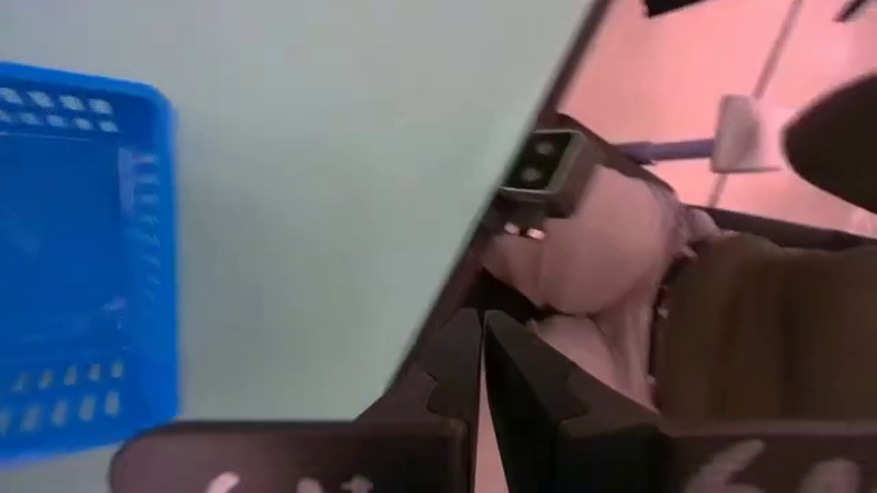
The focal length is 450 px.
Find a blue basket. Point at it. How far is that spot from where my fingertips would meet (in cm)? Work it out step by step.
Where the fingertips would meet: pixel (483, 328), depth ~ 11.0 cm
Blue basket: pixel (69, 260), depth ~ 17.9 cm
Ahead = object depth - fingertip depth = 17.9 - 11.0 = 6.9 cm
Right of the fingertips ~ -16.2 cm
Down from the fingertips ~ -1.5 cm
Distance = sqrt(ahead**2 + right**2 + down**2) = sqrt(6.9**2 + (-16.2)**2 + (-1.5)**2) = 17.7 cm
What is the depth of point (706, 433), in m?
0.035
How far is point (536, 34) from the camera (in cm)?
28.7
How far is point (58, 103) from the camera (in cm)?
13.8
